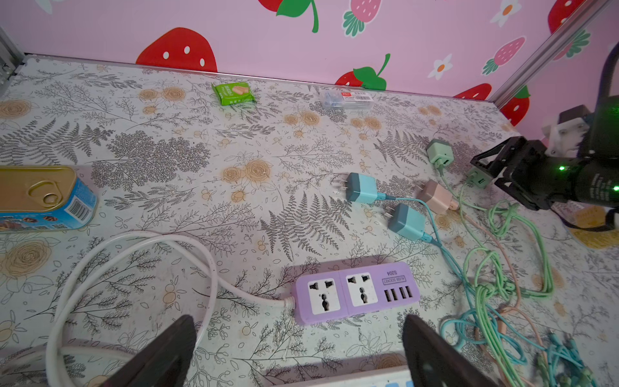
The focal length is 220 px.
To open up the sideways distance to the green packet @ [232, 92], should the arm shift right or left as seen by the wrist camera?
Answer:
right
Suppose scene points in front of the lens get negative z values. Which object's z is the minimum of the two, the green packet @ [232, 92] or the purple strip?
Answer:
the green packet
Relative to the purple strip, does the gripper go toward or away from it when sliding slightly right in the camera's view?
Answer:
toward
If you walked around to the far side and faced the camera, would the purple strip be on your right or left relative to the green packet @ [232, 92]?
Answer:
left
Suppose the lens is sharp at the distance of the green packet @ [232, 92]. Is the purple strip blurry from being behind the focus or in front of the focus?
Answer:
in front of the focus
